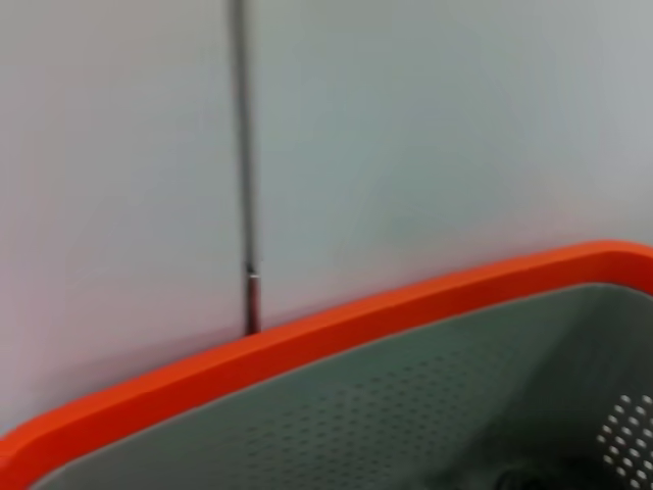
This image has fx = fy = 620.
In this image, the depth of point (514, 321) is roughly 0.342 metres.
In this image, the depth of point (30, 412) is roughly 0.266 metres.
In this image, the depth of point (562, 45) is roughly 0.262 metres.
